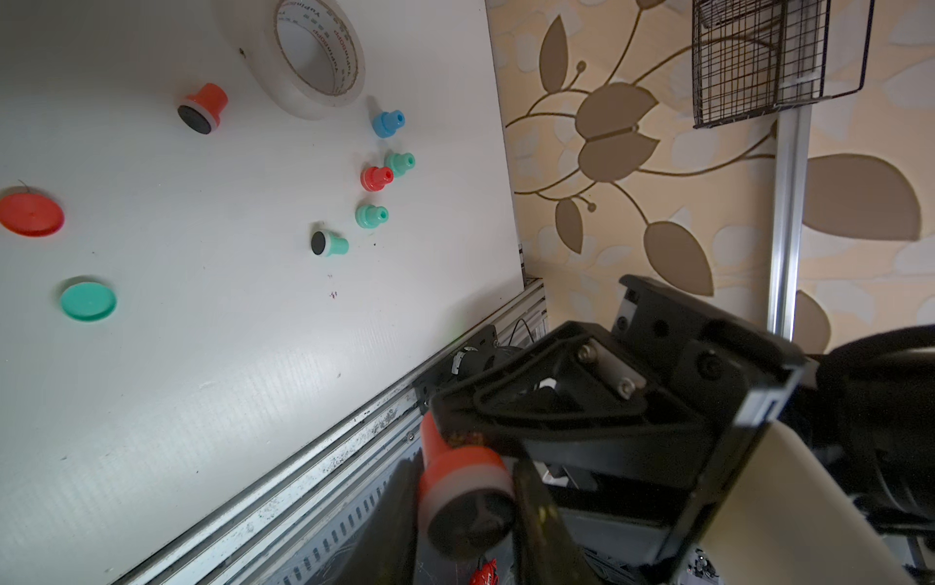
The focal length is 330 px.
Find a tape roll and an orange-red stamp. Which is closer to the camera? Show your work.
Tape roll: at (316, 51), depth ≈ 34.6 cm
Orange-red stamp: at (463, 486), depth ≈ 7.7 cm
Comparison: 7.7 < 34.6
Closer: orange-red stamp
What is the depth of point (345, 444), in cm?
38.8
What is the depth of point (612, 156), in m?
0.594
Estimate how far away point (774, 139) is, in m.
0.457
